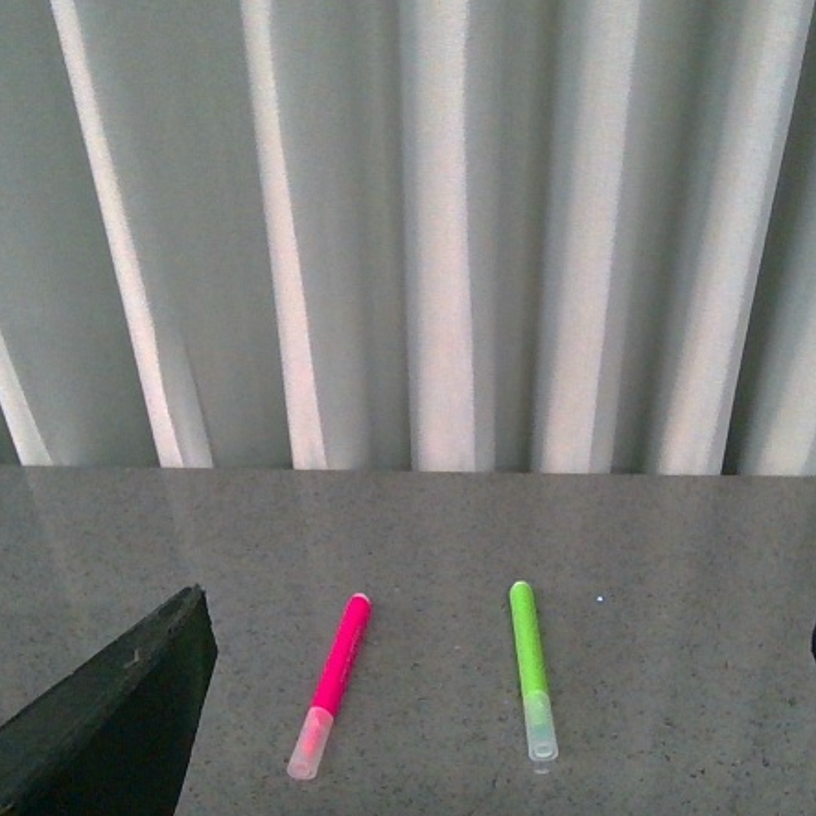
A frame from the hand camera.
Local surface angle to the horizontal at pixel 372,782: 0 deg
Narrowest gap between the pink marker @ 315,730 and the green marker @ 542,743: 9.2 centimeters
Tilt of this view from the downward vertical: 65 deg
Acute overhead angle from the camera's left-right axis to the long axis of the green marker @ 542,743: 88 deg
